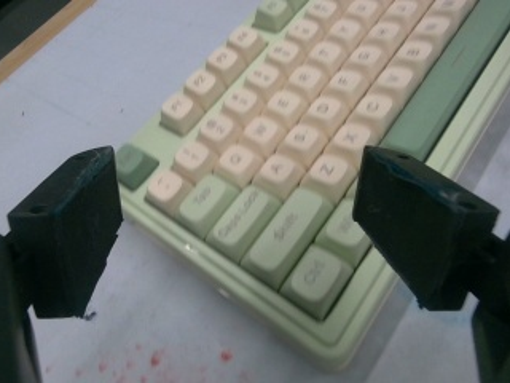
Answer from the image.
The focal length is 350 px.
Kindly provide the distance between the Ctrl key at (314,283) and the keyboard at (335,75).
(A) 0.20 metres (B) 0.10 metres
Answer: B
